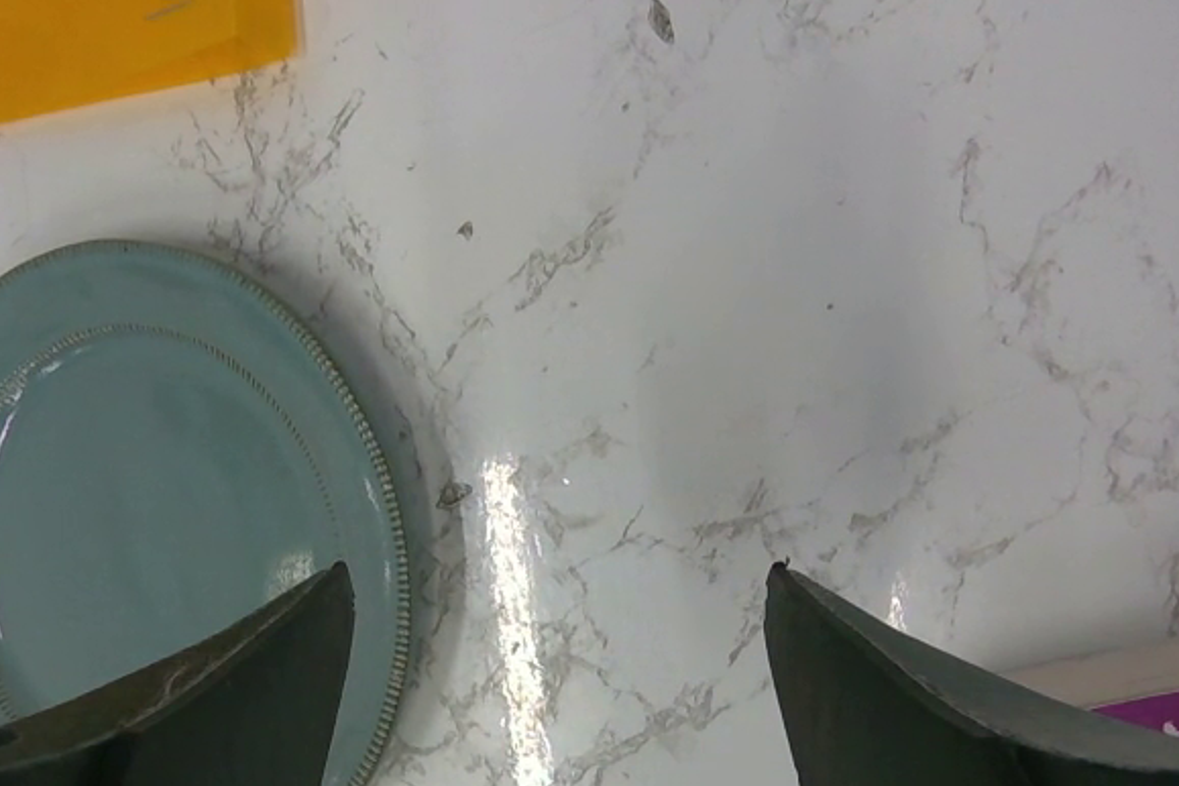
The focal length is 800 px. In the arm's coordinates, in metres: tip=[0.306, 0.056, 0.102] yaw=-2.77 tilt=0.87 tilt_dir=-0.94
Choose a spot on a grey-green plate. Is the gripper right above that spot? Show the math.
Grey-green plate: pixel (151, 455)
Where the gripper would land: (648, 537)
Error right in the picture ≈ -0.179 m
Error up in the picture ≈ 0.026 m
Picture right, in the arm's axes = (cos(yaw), sin(yaw)) = (cos(-2.77), sin(-2.77)) = (-0.932, -0.363)
Picture up, in the arm's axes = (-sin(yaw), cos(yaw)) = (0.363, -0.932)
Move = error right × picture right + error up × picture up = -0.179 × (-0.932, -0.363) + 0.026 × (0.363, -0.932) = (0.176, 0.041) m
New position = tip + move = (0.306, 0.056) + (0.176, 0.041) = (0.482, 0.097) m
Distance to move = √(0.176² + 0.041²) = 0.181 m
Lined up (within 0.02 m)? 0.181 ≥ 0.02, so no
